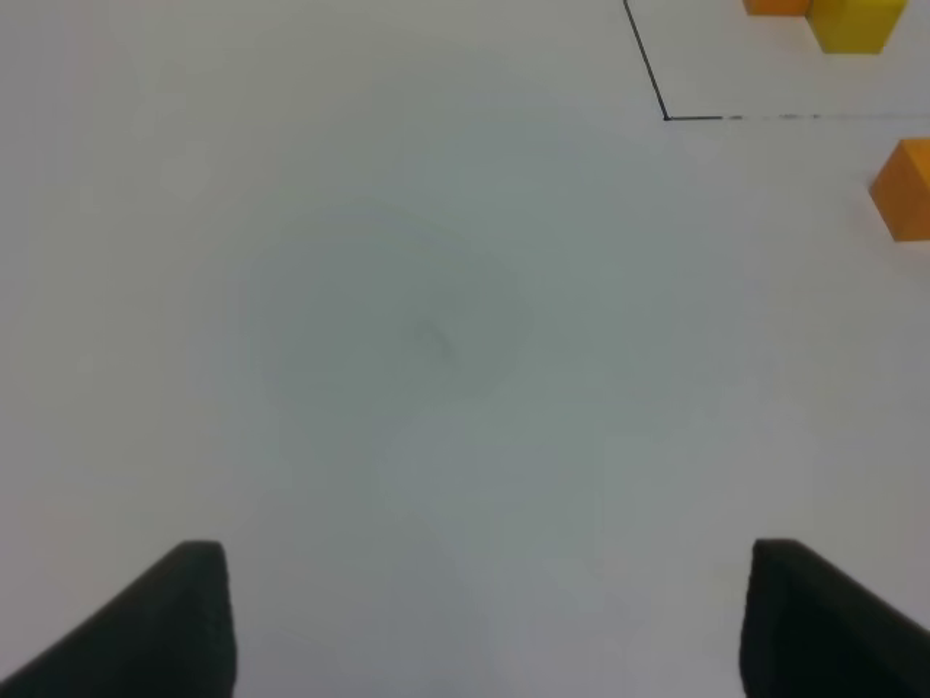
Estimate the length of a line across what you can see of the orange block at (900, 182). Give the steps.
Real size ≈ 5.1 cm
Opposite edges: (900, 143), (900, 240)
Size in the image = 240 - 143 = 97 px
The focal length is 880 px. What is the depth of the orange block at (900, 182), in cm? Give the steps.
Distance = focal length * real size / size in the image = 880 * 5.1 / 97 = 46.3 cm
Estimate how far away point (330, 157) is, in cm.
47.2
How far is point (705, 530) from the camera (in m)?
0.367
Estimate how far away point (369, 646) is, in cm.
32.8
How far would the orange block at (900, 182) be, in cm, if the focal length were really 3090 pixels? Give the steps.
Distance = focal length * real size / size in the image = 3090 * 5.1 / 97 = 162.5 cm
